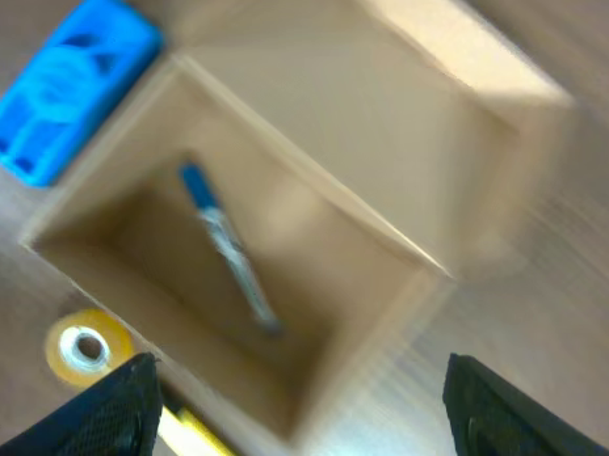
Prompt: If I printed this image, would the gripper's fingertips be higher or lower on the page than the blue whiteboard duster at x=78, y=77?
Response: Lower

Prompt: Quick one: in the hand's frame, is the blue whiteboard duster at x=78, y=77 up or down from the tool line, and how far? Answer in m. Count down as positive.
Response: -0.04

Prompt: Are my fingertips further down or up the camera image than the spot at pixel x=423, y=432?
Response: Up

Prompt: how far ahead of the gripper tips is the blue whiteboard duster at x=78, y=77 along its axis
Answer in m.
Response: 0.25

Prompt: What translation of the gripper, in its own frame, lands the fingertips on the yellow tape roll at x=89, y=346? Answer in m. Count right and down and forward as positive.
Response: [-0.17, 0.16, 0.18]

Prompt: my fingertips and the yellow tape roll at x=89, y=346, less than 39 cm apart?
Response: Yes

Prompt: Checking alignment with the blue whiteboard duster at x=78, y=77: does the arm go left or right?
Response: left

